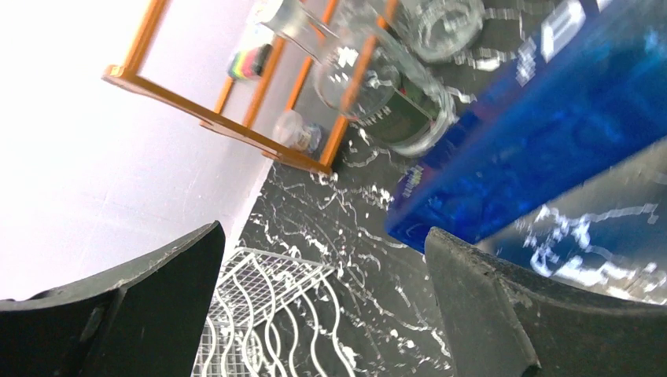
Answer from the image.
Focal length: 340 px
Give me the side offset to the bottle located at column 568, row 114, measured from the fingertips.
(A) 11 cm left
(B) 11 cm right
B

How far ahead of your fingertips is the bottle located at column 568, row 114, counting only the way the gripper faces?
(A) 2 cm
(B) 4 cm
B

